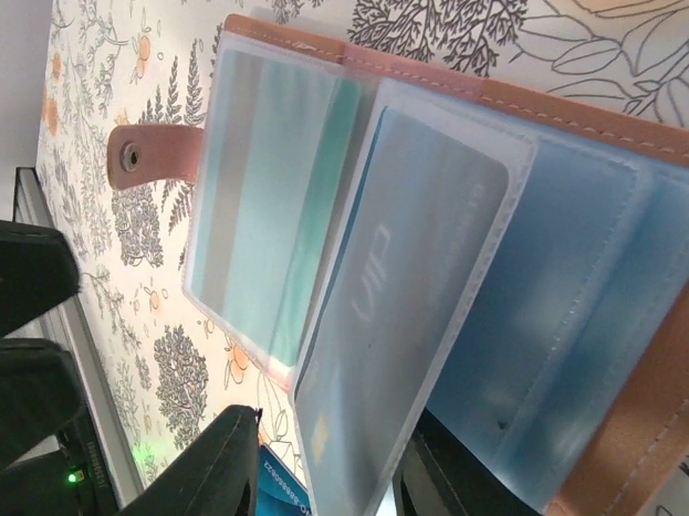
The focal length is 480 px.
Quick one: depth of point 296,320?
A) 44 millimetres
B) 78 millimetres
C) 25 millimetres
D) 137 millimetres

D

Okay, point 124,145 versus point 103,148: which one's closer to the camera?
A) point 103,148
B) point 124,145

B

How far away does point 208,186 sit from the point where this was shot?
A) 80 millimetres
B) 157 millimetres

B

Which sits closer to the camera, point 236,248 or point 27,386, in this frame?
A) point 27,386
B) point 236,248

A

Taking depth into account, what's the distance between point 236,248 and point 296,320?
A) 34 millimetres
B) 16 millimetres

A

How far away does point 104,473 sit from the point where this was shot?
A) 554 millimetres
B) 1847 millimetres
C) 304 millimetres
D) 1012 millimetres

C

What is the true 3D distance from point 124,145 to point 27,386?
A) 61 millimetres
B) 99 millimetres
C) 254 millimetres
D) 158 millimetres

B

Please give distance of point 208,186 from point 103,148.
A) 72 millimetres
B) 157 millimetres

B

